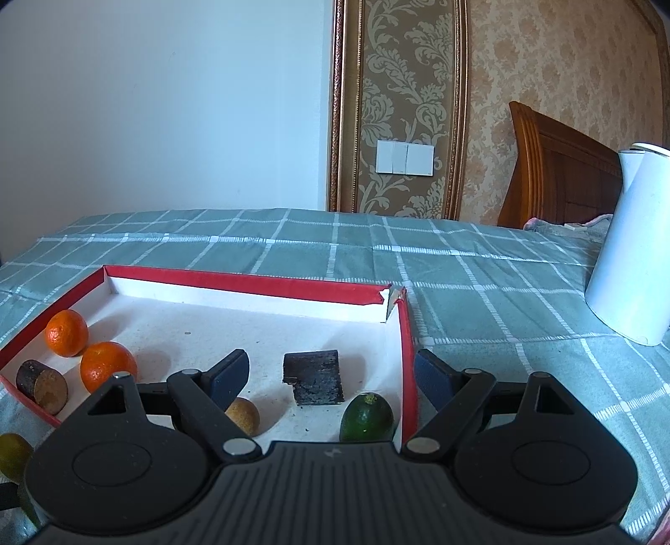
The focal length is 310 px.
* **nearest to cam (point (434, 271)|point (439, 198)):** Point (434, 271).
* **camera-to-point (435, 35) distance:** 0.65 m.
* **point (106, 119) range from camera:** 0.64 m.
